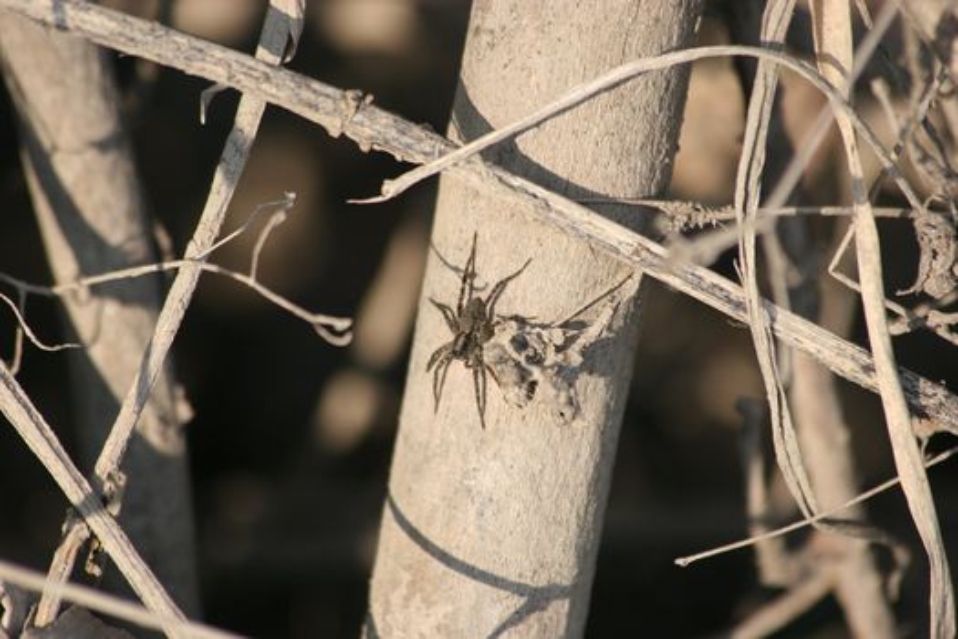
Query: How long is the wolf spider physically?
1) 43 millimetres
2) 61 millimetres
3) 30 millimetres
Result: 3) 30 millimetres
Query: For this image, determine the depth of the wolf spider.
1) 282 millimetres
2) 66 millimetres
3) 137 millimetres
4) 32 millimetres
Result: 1) 282 millimetres
